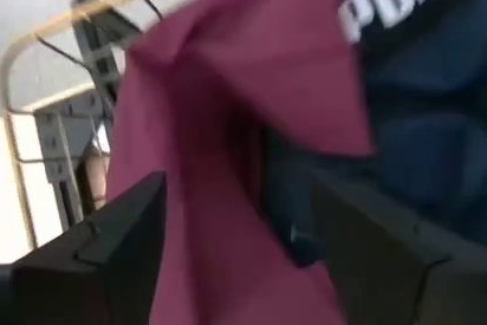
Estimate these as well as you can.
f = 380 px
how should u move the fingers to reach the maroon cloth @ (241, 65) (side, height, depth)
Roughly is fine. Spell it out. right: one centimetre, then up: two centimetres, then forward: six centimetres
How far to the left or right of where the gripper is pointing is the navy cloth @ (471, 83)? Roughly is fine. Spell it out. right: nine centimetres
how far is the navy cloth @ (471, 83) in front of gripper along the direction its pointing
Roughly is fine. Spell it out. three centimetres
